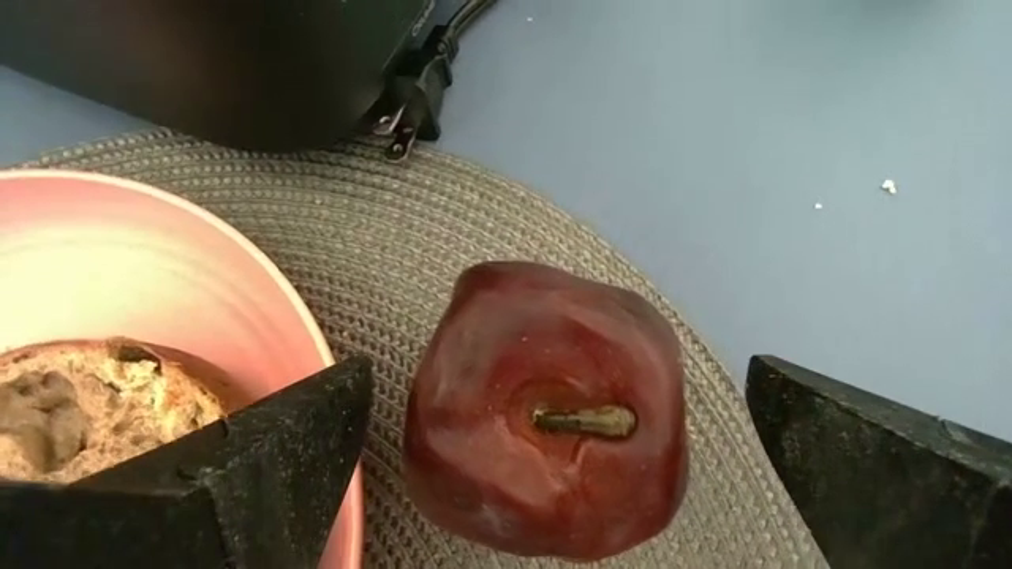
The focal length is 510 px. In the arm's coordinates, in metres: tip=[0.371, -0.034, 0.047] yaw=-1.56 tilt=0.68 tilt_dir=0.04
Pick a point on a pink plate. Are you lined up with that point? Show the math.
Pink plate: at (143, 285)
Going straight down, the gripper lands at: (557, 372)
Offset right in the picture ~ -0.128 m
Offset up in the picture ~ 0.033 m
Picture right, in the arm's axes = (cos(yaw), sin(yaw)) = (cos(-1.56), sin(-1.56)) = (0.011, -1.000)
Picture up, in the arm's axes = (-sin(yaw), cos(yaw)) = (1.000, 0.011)
Move = offset right * picture right + offset up * picture up = -0.128 * (0.011, -1.000) + 0.033 * (1.000, 0.011) = (0.032, 0.128) m
New position = tip + move = (0.371, -0.034) + (0.032, 0.128) = (0.403, 0.094) m
Length of the move = sqrt(0.032**2 + 0.128**2) = 0.132 m
Lined up (within 0.02 m)? 0.132 >= 0.02, so no
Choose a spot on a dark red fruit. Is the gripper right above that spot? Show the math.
Dark red fruit: at (544, 414)
Going straight down, the gripper lands at: (557, 372)
Offset right in the picture ~ -0.003 m
Offset up in the picture ~ -0.010 m
Picture right, in the arm's axes = (cos(yaw), sin(yaw)) = (cos(-1.56), sin(-1.56)) = (0.011, -1.000)
Picture up, in the arm's axes = (-sin(yaw), cos(yaw)) = (1.000, 0.011)
Move = offset right * picture right + offset up * picture up = -0.003 * (0.011, -1.000) + (-0.010) * (1.000, 0.011) = (-0.010, 0.003) m
New position = tip + move = (0.371, -0.034) + (-0.010, 0.003) = (0.361, -0.031) m
Length of the move = sqrt((-0.010)**2 + 0.003**2) = 0.010 m
Lined up (within 0.02 m)? 0.010 < 0.02, so yes
